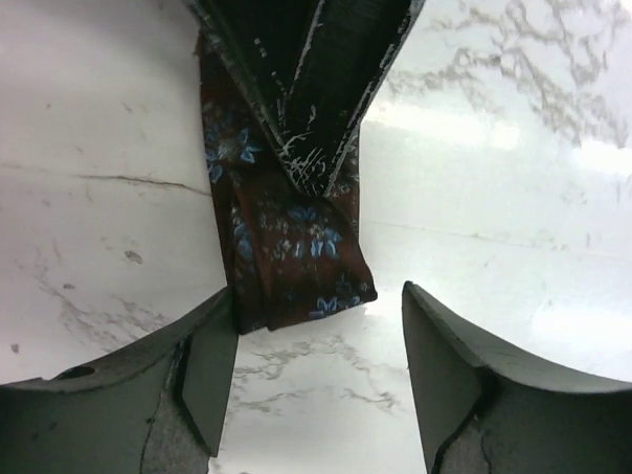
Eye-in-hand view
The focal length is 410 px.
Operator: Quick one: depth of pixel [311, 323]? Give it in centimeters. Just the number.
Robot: 18.0
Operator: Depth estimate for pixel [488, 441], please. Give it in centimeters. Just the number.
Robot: 7.2
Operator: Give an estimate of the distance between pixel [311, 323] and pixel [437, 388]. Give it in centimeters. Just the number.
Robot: 8.4
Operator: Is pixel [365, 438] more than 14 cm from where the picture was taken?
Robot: yes
